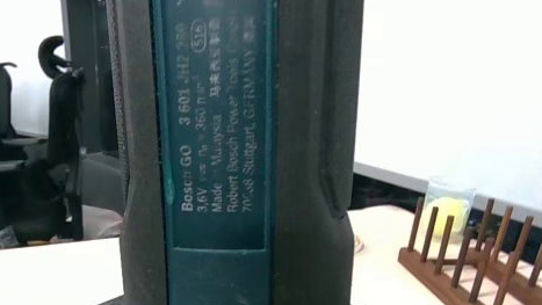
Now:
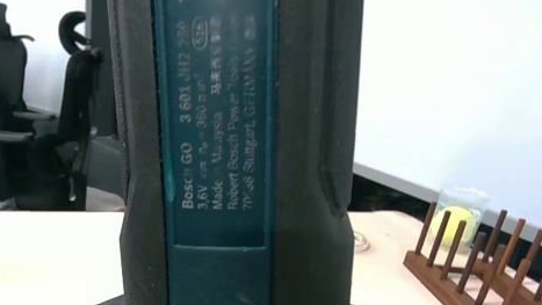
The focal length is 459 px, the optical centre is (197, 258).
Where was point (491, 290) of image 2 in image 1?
[485, 279]
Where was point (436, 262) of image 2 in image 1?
[430, 256]
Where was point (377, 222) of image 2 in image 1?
[370, 219]
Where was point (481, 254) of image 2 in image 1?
[473, 242]
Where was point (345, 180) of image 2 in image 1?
on the gripper
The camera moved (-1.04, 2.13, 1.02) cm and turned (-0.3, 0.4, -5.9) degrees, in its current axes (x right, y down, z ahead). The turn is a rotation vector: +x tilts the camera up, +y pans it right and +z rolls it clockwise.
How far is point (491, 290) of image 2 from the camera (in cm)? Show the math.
Match in image 1: (485, 279)
Lens distortion: small
Corrected for the turn = (485, 279) rotated by (0.3, -0.4, 5.9) degrees = (477, 306)
Parallax in y = 306 - 290 = 16 px
Pixels from centre = 306 - 258 = 48 px
Depth = (focal length * move down - pixels from centre * move ahead) / parallax = (459 * 2.13 - 48 * 1.02) / 16 = (977.67 - 48.96) / 16 = 928.71 / 16 = 58.0 cm
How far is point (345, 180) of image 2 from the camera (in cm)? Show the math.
Match in image 1: it moves with the camera, so can't triangulate
Estimated depth ≈ 6.6 cm
